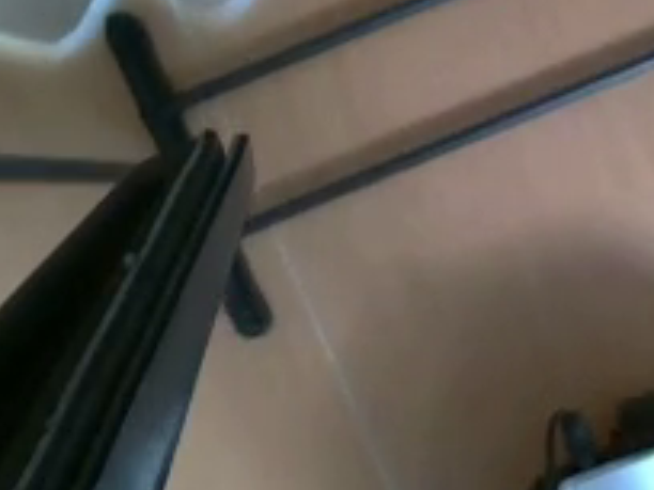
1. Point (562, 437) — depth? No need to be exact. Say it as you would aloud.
One hundred three centimetres.
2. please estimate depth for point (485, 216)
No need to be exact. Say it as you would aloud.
One hundred twenty-five centimetres.
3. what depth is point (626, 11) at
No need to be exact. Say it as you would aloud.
One hundred twenty centimetres.
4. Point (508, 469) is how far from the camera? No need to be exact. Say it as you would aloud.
One hundred twenty-five centimetres.
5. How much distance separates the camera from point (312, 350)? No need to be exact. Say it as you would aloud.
One hundred twenty-nine centimetres.
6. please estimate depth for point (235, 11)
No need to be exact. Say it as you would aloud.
One hundred twenty-nine centimetres.
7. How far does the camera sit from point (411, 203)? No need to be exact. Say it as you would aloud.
One hundred twenty-six centimetres.
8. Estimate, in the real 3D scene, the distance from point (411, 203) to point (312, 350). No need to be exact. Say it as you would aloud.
Twenty-one centimetres.
